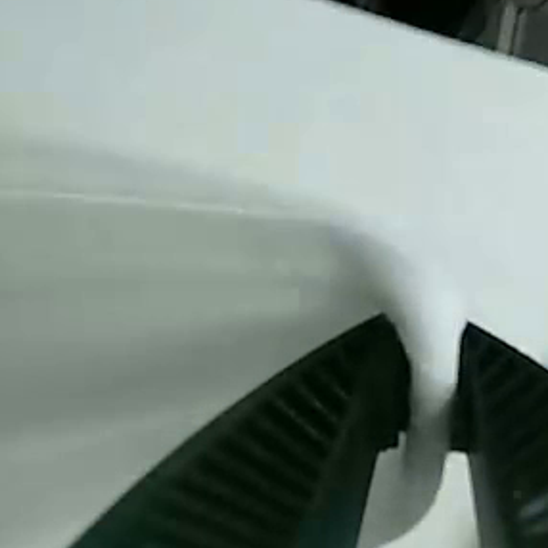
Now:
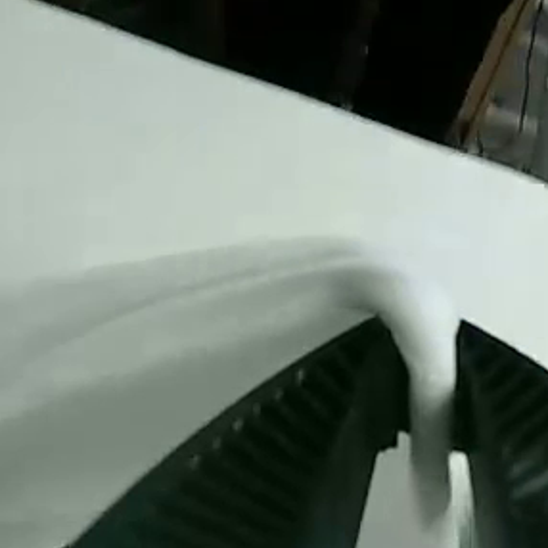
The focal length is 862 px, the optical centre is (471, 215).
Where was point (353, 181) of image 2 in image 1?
[345, 96]
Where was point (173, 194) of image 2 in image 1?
[118, 127]
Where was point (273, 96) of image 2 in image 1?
out of view
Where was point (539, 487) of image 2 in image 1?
on the gripper
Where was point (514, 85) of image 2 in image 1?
out of view
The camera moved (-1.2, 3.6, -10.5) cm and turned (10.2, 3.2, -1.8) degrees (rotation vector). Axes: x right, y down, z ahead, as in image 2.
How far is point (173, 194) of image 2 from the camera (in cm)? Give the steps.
In image 1: (118, 127)
Lens distortion: small
With the camera's turn undone = (118, 127) rotated by (-10.2, -3.2, 1.8) degrees = (62, 269)
Shift in x = 62 - 173 = -111 px
Pixels from centre = 62 - 471 = -409 px
Depth = (focal length * move right - pixels from centre * move ahead) / shift = (862 * (-1.2) - (-409) * (-10.5)) / (-111) = (-1034.4 - 4294.5) / (-111) = -5328.9 / (-111) = 48.0 cm
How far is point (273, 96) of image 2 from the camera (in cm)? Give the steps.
In image 1: out of view, so can't triangulate
Depth ~ 54.6 cm
